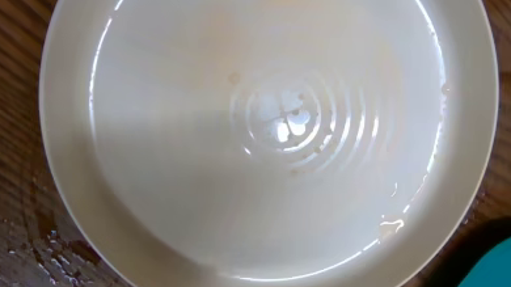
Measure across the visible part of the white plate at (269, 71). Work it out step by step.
True span ≈ 18.9 cm
Edge pixels: (43, 135), (492, 135)
Apparent span = 492 - 43 = 449 px
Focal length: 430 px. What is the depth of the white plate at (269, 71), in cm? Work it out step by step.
Depth = focal length × true span / apparent span = 430 × 18.9 / 449 = 18.1 cm
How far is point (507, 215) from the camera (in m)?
0.238
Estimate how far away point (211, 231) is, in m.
0.197
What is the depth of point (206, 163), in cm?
19.1
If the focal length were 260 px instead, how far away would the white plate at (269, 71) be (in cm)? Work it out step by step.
Depth = focal length × true span / apparent span = 260 × 18.9 / 449 = 10.9 cm
